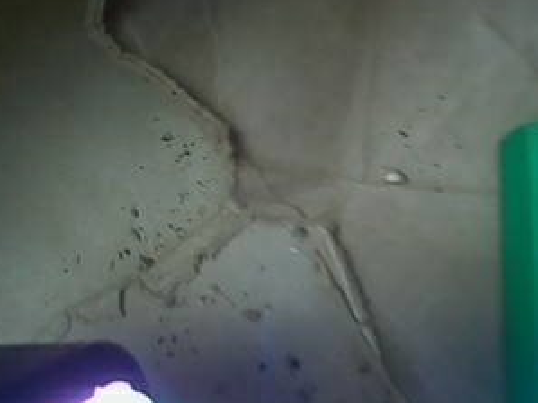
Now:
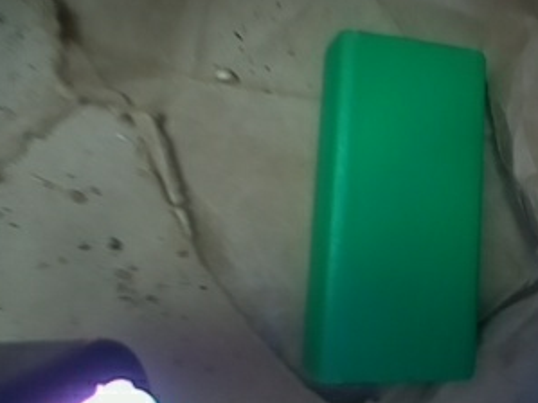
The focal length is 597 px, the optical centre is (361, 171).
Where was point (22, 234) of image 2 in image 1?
[199, 358]
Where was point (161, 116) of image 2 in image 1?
[334, 226]
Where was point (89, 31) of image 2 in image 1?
[258, 148]
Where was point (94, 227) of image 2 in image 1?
[271, 346]
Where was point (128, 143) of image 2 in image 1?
[302, 256]
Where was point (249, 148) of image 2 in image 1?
[424, 252]
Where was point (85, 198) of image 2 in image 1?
[260, 316]
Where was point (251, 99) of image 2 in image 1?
[422, 199]
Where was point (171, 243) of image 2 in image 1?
[351, 361]
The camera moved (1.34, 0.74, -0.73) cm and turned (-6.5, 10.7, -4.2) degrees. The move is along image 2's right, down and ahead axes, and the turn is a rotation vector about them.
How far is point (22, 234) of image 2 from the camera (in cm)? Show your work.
In image 1: (199, 358)
Lens distortion: too large to triangulate
Estimated depth ≈ 11.4 cm
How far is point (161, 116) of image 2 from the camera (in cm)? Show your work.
In image 1: (334, 226)
Lens distortion: small
Corrected for the turn = (334, 226) rotated by (6.5, -10.7, 4.2) degrees = (219, 152)
Shift in x = 219 − 161 = 58 px
Pixels from centre = 219 − 361 = -142 px
Depth = (focal length × move right − pixels from centre × move ahead) ÷ shift = (597 × 1.34 − (-142) × (-0.73)) ÷ 58 = (799.98 − 103.66) ÷ 58 = 696.32 ÷ 58 = 12.0 cm
